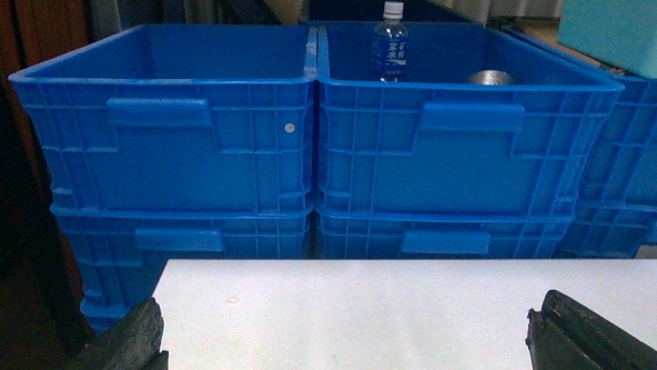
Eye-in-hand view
I'm aiming for the blue crate near (158, 117): left or right from here? Tell me briefly.

Left for the blue crate near (158, 117).

Distance of the blue crate near (158, 117) from the lens? Answer in a sentence.

The blue crate near (158, 117) sits about 44.6 cm away.

